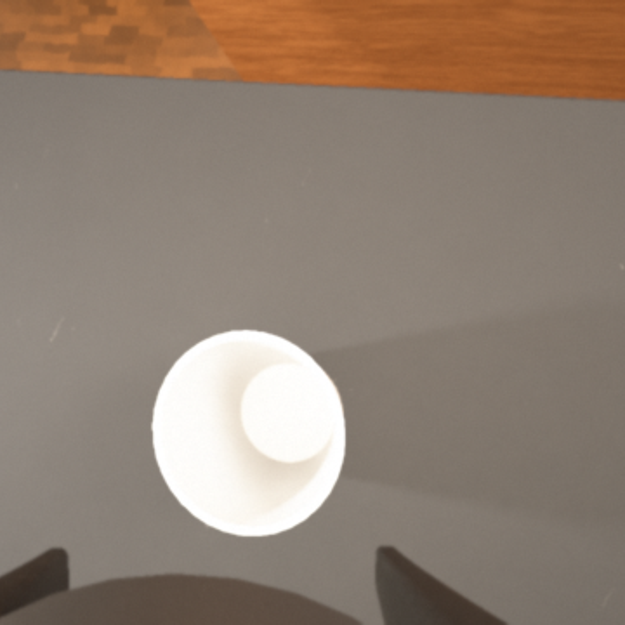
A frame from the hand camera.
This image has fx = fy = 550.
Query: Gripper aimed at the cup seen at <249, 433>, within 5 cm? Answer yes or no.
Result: Yes.
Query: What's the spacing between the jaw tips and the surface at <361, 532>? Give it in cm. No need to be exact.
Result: 19 cm.
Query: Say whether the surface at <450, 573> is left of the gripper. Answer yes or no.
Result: No.
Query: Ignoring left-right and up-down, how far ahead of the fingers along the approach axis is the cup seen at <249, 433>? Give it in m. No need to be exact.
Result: 0.18 m.
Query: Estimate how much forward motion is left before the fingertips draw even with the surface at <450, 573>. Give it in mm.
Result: 143 mm.
